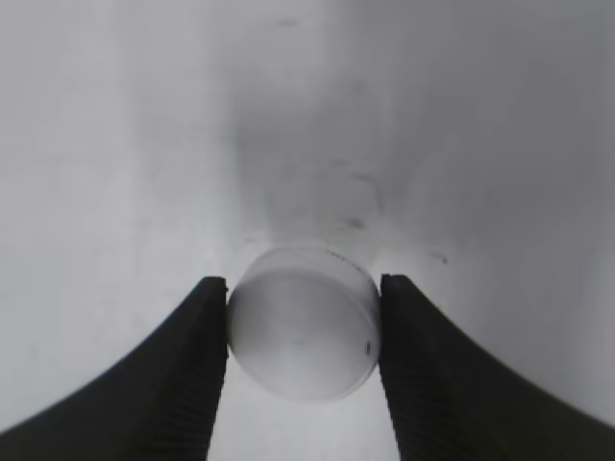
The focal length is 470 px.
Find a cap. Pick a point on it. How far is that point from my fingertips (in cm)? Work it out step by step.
Where the fingertips would meet: pixel (305, 311), depth ≈ 12.1 cm
Cap: pixel (302, 333), depth ≈ 10.8 cm
Ahead = object depth - fingertip depth = 10.8 - 12.1 = -1.3 cm
Right of the fingertips ≈ -0.1 cm
Down from the fingertips ≈ 0.2 cm
Distance = sqrt(ahead^2 + right^2 + down^2) = sqrt((-1.3)^2 + (-0.1)^2 + 0.2^2) = 1.3 cm
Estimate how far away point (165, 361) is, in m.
0.08
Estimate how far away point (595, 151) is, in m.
0.13
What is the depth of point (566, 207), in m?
0.13
